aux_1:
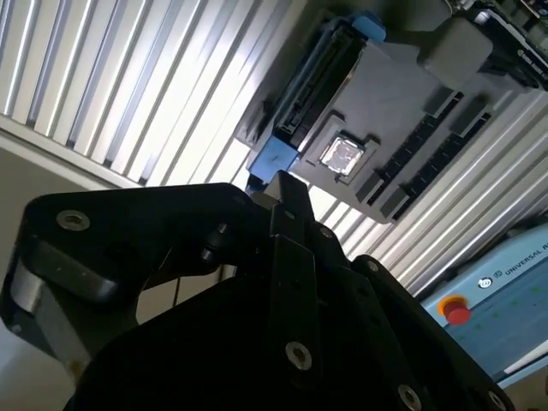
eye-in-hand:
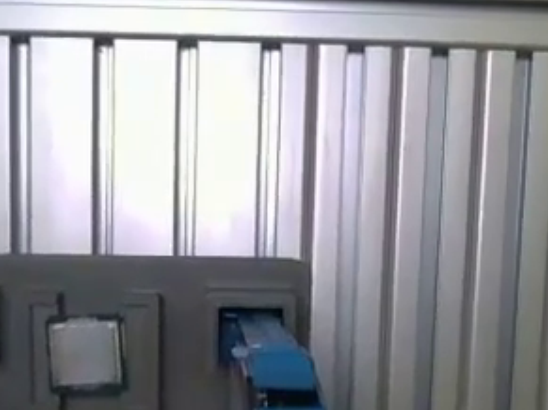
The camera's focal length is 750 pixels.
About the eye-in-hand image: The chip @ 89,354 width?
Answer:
33 millimeters
